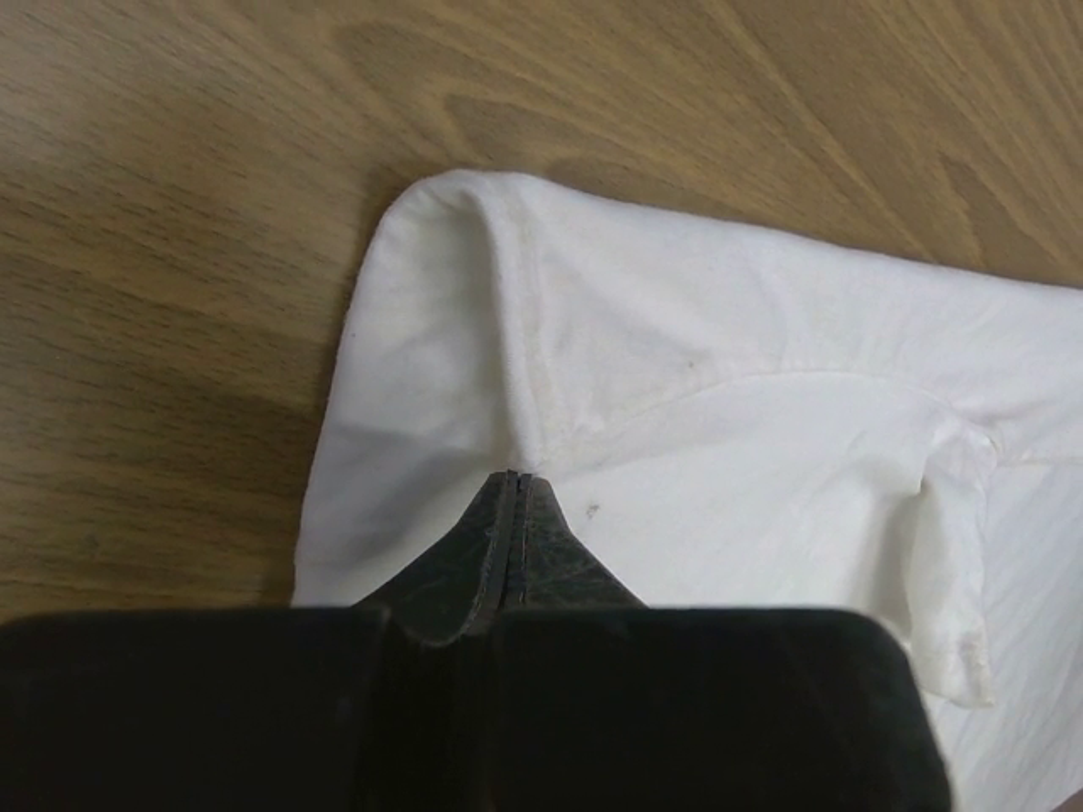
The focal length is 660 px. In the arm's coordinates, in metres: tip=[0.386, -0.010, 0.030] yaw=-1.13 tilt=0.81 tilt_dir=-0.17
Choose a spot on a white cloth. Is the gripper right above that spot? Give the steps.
White cloth: at (769, 418)
Where the gripper would land: (492, 470)
Gap right in the image ≈ 0.094 m
Gap up in the image ≈ 0.001 m
Image right, in the arm's axes = (cos(yaw), sin(yaw)) = (cos(-1.13), sin(-1.13)) = (0.427, -0.904)
Image up, in the arm's axes = (-sin(yaw), cos(yaw)) = (0.904, 0.427)
Move = gap right * image right + gap up * image up = 0.094 * (0.427, -0.904) + 0.001 * (0.904, 0.427) = (0.041, -0.085) m
New position = tip + move = (0.386, -0.010) + (0.041, -0.085) = (0.427, -0.095) m
Length of the move = sqrt(0.041^2 + (-0.085)^2) = 0.094 m
Lined up (within 0.02 m)? 0.094 >= 0.02, so no
